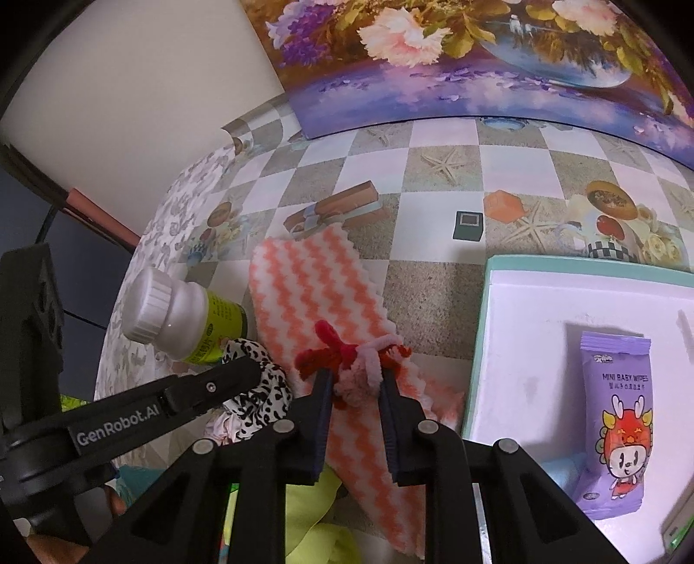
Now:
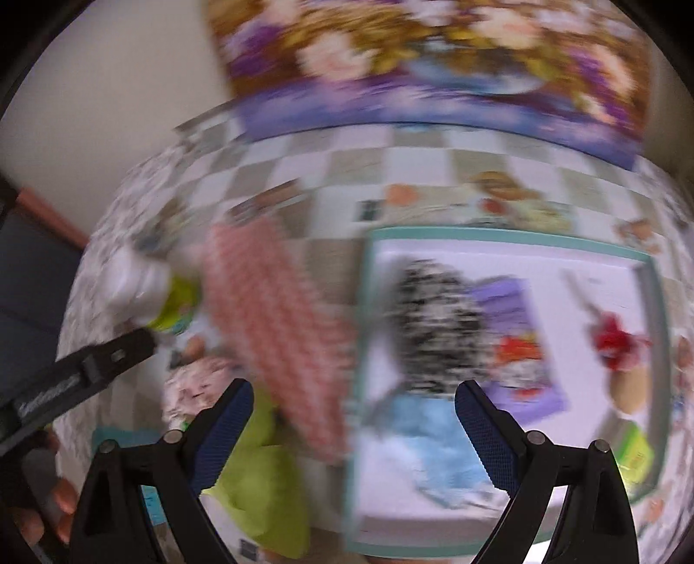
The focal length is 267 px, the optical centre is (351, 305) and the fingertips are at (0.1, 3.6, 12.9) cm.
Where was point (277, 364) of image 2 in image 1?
[344, 431]
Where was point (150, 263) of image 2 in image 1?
[179, 288]
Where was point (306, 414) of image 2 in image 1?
[377, 494]
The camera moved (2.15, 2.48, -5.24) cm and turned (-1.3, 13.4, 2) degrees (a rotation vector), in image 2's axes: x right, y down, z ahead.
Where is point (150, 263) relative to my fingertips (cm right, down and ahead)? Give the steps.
Same point in image 1: (179, 288)
Lens distortion: too large to triangulate
Depth ≈ 17.3 cm
Right of the camera ≈ -16.7 cm
Down from the camera ≈ -3.5 cm
Offset = (right, down, depth) - fingertips = (-16.7, -3.5, 17.3) - (0.1, 3.6, 12.9) = (-16.8, -7.1, 4.4) cm
If I closed now, would that point be between the fingertips? no
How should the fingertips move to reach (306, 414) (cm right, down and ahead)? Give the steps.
Same point in image 1: (377, 494)
Lens distortion: too large to triangulate
Depth ≈ 17.7 cm
Right of the camera ≈ -3.2 cm
Down from the camera ≈ 7.8 cm
Offset = (right, down, depth) - fingertips = (-3.2, 7.8, 17.7) - (0.1, 3.6, 12.9) = (-3.3, 4.2, 4.8) cm
If I closed now, would that point be between the fingertips? no
